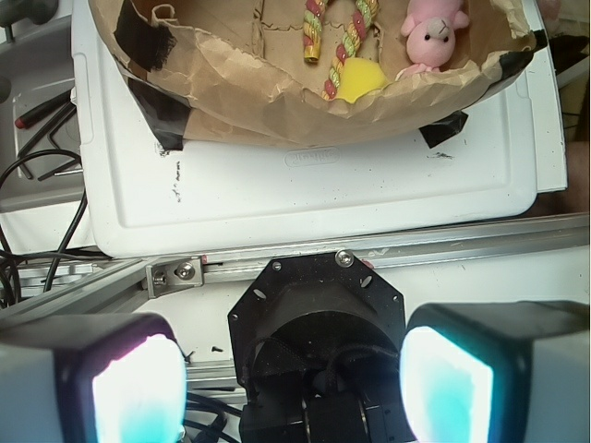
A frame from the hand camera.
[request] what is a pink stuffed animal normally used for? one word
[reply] play
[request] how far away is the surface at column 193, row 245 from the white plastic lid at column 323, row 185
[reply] 13.0 cm
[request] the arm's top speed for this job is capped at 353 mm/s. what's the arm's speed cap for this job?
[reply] 353 mm/s
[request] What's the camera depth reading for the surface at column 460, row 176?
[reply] 27.1 cm
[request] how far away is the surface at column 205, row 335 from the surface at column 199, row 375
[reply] 3.7 cm
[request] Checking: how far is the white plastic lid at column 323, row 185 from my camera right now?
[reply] 27.4 cm
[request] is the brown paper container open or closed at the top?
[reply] open at the top
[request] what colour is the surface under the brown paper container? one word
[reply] white
